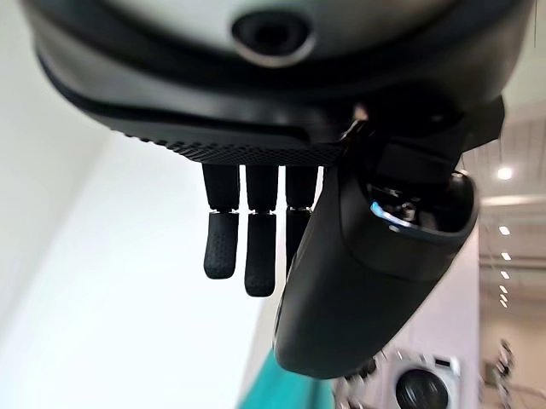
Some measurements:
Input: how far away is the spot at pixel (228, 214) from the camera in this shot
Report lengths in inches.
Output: 5.4in
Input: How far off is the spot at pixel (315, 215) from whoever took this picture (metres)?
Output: 0.068m
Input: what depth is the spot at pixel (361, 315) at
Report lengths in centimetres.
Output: 6.8cm
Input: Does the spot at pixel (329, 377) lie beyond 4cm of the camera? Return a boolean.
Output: true
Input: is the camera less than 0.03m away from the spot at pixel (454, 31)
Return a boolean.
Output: false
